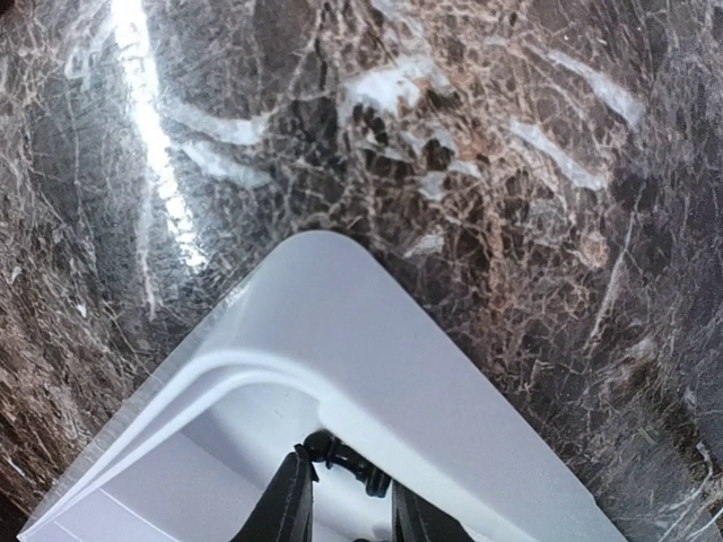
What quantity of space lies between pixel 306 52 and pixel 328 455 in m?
0.093

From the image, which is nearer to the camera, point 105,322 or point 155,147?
point 155,147

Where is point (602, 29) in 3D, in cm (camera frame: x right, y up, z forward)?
(4.7, 4.5, 5.2)

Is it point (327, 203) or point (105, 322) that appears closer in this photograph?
point (327, 203)

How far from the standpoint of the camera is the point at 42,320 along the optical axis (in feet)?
0.323

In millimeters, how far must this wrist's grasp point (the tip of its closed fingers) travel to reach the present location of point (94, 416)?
99

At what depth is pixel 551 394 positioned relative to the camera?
3.45 inches

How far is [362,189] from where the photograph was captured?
71 millimetres

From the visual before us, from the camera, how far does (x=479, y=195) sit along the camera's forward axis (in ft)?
0.227

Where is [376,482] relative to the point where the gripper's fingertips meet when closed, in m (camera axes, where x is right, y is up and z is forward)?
(0.007, -0.006, 0.002)

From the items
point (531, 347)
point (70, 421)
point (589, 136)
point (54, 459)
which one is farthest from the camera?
point (54, 459)

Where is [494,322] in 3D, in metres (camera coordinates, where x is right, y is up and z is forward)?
(0.031, -0.011, 0.080)

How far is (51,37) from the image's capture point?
61mm

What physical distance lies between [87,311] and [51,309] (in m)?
0.018

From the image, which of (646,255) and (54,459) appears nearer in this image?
(646,255)

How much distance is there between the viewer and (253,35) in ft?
0.198

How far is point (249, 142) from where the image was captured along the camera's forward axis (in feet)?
0.228

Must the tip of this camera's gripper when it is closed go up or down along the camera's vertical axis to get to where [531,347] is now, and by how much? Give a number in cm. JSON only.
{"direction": "up", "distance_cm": 3.4}

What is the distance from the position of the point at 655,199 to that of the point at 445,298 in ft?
0.171

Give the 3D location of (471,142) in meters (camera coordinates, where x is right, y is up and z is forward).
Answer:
(0.022, 0.023, 0.065)

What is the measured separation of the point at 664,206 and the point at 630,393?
0.178 feet

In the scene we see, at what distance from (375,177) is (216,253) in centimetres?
3.8

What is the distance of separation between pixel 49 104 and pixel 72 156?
0.016 meters

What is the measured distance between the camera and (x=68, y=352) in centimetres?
10.3

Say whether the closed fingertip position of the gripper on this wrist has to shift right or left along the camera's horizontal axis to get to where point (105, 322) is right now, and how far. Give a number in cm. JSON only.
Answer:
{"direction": "left", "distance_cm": 7.0}

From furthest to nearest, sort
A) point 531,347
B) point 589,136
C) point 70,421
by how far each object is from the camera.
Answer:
point 70,421 → point 531,347 → point 589,136

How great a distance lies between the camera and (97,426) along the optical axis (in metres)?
0.118
